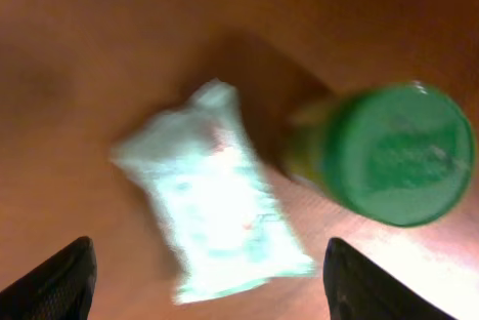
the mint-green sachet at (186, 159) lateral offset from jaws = left 0.011 metres
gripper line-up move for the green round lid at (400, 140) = right 0.084 metres and up 0.009 metres
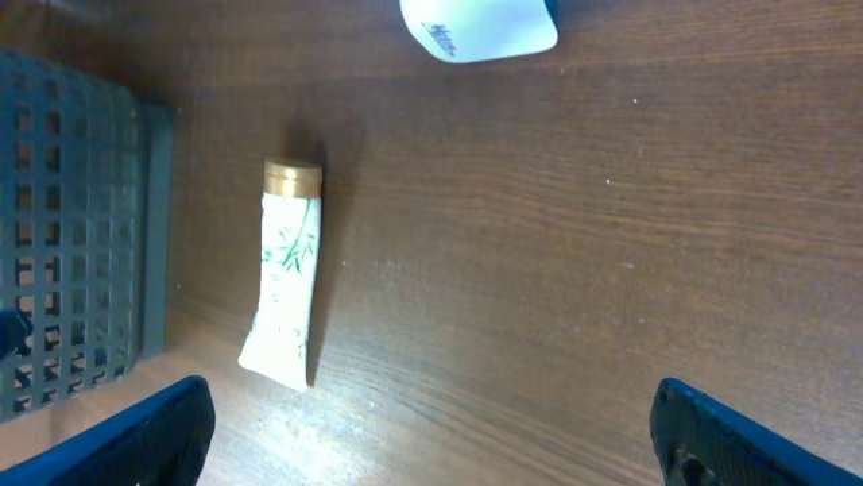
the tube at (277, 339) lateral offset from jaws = left 0.137 metres
